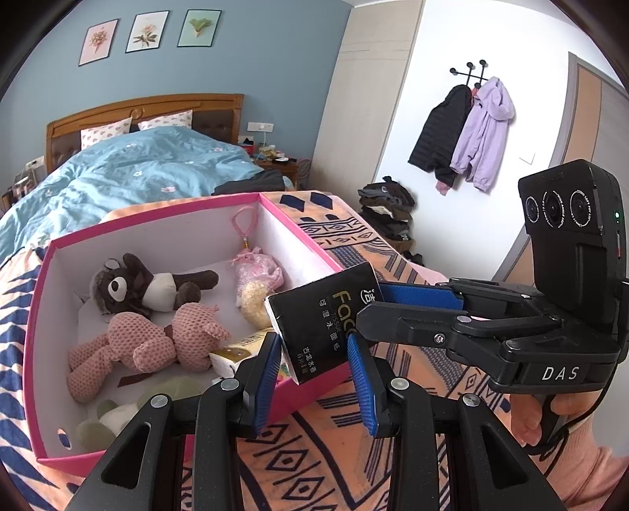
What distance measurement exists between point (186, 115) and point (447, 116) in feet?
5.90

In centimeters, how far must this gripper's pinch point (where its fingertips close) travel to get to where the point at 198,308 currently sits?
13.4

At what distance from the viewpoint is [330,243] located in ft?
1.48

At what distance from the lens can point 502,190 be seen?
99.3cm

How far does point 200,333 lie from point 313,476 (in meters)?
0.17

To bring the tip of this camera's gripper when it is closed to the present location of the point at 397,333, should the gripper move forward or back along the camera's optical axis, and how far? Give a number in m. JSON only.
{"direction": "back", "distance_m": 0.029}

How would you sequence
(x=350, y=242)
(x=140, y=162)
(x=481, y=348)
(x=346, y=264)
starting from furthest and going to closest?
(x=140, y=162) → (x=350, y=242) → (x=346, y=264) → (x=481, y=348)

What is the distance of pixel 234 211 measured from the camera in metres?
0.30

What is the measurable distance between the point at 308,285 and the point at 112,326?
0.18 meters

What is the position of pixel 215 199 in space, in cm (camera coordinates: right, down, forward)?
(-12.6, -9.7, 27.2)

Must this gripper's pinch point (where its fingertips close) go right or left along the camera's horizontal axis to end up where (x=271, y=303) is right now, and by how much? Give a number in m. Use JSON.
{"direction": "left", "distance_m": 0.021}

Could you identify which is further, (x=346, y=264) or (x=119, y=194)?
(x=119, y=194)

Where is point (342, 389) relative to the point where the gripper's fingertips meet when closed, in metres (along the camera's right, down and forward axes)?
(0.029, 0.086, 0.110)

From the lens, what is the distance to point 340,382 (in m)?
0.24

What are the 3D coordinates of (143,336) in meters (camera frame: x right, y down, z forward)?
(-0.148, 0.050, 0.164)

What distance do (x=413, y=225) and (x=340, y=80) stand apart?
1.54m

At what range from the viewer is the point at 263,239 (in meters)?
0.33

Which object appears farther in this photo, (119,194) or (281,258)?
(119,194)

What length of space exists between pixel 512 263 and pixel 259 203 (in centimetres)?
139.7

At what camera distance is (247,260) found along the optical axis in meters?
0.31

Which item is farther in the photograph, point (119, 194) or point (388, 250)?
point (119, 194)

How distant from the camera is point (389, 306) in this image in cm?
10.3

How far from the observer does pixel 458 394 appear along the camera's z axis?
0.835ft

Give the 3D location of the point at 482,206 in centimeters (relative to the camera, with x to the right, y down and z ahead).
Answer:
(96.8, -41.4, 113.0)

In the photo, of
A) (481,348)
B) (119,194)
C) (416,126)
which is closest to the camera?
(481,348)

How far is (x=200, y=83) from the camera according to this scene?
1.29 metres

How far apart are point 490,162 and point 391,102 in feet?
2.99
